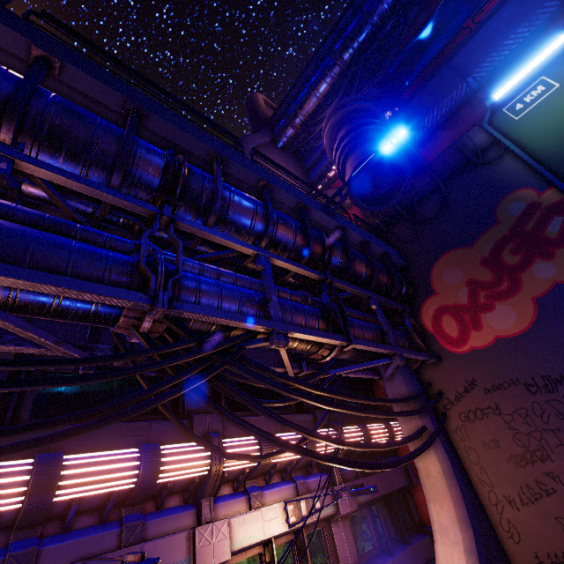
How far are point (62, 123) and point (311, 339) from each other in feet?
20.9

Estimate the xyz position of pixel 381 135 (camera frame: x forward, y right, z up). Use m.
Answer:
(12.02, 4.22, 6.25)

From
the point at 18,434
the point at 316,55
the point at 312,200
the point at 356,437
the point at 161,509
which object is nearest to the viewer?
the point at 18,434

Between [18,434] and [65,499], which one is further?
[65,499]

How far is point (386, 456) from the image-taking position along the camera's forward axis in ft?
42.1

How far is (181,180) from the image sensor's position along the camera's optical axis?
19.7ft

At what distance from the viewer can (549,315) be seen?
906 centimetres

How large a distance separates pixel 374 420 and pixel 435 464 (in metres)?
4.17

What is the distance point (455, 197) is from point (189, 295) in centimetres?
1224

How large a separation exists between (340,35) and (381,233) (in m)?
28.9

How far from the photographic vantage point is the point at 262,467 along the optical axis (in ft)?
26.6

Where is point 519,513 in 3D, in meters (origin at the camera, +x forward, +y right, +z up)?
(8.48, 7.14, -6.95)

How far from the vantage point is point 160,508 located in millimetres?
6676

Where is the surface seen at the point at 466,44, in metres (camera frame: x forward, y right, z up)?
(15.35, 10.05, 12.93)

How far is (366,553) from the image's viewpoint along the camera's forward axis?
31.8ft

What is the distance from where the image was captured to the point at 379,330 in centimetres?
963

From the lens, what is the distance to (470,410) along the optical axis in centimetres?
1002

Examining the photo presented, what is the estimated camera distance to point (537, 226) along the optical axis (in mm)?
9867

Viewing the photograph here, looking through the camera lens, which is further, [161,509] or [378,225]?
[378,225]

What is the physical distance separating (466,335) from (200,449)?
32.7 feet

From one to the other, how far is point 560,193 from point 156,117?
41.8 feet

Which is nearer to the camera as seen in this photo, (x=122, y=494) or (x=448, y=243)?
(x=122, y=494)

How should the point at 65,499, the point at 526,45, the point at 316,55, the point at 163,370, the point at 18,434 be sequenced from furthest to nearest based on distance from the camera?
the point at 316,55 > the point at 526,45 > the point at 163,370 > the point at 65,499 > the point at 18,434
